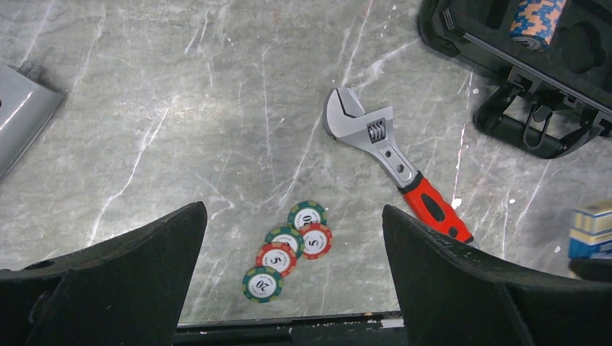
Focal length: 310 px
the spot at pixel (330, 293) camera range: 0.33 m.
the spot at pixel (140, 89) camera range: 0.26 m.
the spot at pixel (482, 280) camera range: 0.07 m.
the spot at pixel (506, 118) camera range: 0.33 m.
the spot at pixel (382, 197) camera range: 0.33 m.
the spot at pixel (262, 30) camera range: 0.28 m.
